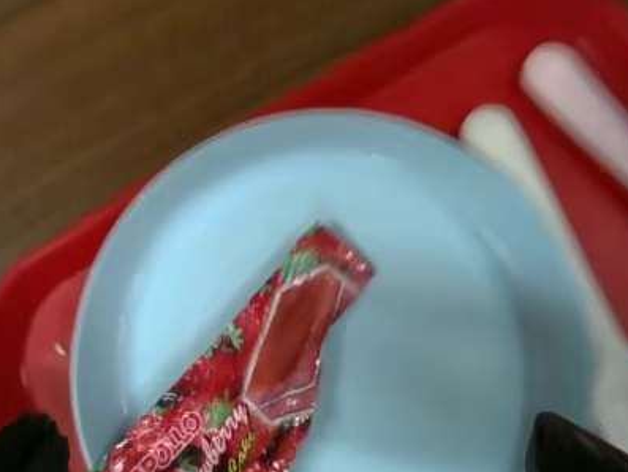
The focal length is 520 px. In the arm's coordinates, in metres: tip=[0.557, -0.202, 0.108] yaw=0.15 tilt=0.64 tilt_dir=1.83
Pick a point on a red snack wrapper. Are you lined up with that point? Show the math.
Red snack wrapper: at (250, 385)
Where the gripper would land if lowered straight down: (312, 394)
Gap right in the picture ≈ -0.022 m
Gap up in the picture ≈ 0.003 m
Picture right, in the arm's axes = (cos(yaw), sin(yaw)) = (cos(0.15), sin(0.15)) = (0.989, 0.149)
Picture up, in the arm's axes = (-sin(yaw), cos(yaw)) = (-0.149, 0.989)
Move = gap right × picture right + gap up × picture up = -0.022 × (0.989, 0.149) + 0.003 × (-0.149, 0.989) = (-0.022, 0.000) m
New position = tip + move = (0.557, -0.202) + (-0.022, 0.000) = (0.535, -0.202) m
Length of the move = √((-0.022)² + 0.000²) = 0.022 m
Lined up (within 0.02 m)? 0.022 ≥ 0.02, so no
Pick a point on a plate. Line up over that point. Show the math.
Plate: at (438, 334)
Where the gripper would land if lowered straight down: (312, 394)
Gap right in the picture ≈ 0.049 m
Gap up in the picture ≈ 0.022 m
Picture right, in the arm's axes = (cos(yaw), sin(yaw)) = (cos(0.15), sin(0.15)) = (0.989, 0.149)
Picture up, in the arm's axes = (-sin(yaw), cos(yaw)) = (-0.149, 0.989)
Move = gap right × picture right + gap up × picture up = 0.049 × (0.989, 0.149) + 0.022 × (-0.149, 0.989) = (0.045, 0.029) m
New position = tip + move = (0.557, -0.202) + (0.045, 0.029) = (0.602, -0.173) m
Length of the move = √(0.045² + 0.029²) = 0.054 m
Lined up to begin with (within 0.02 m)? 0.054 ≥ 0.02, so no
